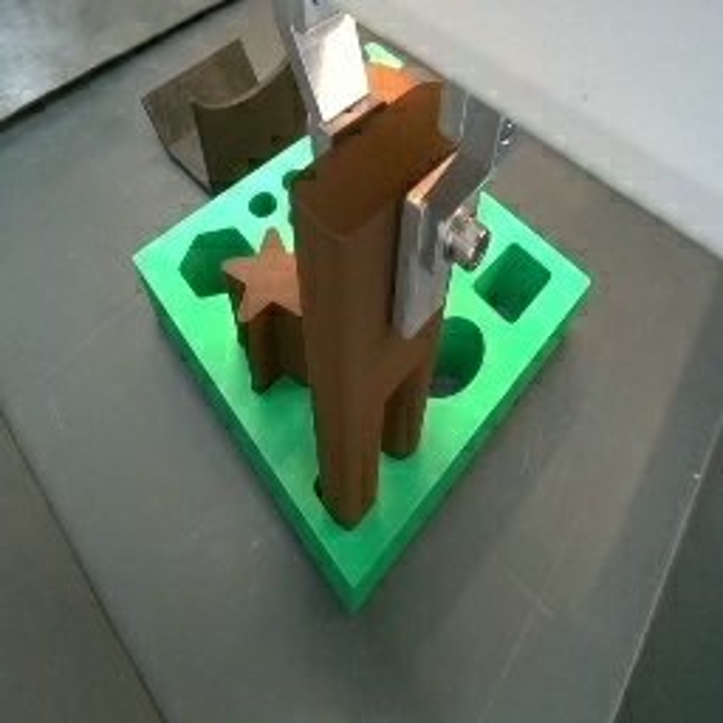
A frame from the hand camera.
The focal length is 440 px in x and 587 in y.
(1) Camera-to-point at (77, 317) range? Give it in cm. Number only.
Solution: 34.8
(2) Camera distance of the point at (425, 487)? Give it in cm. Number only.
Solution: 23.9
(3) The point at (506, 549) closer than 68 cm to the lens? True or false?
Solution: True.
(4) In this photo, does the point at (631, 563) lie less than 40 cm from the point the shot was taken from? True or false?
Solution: True.
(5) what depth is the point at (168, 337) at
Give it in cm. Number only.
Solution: 34.1
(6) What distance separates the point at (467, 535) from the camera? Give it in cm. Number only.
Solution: 27.8
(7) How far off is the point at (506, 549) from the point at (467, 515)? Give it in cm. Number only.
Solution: 2.8
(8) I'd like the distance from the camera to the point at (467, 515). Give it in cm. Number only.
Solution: 28.3
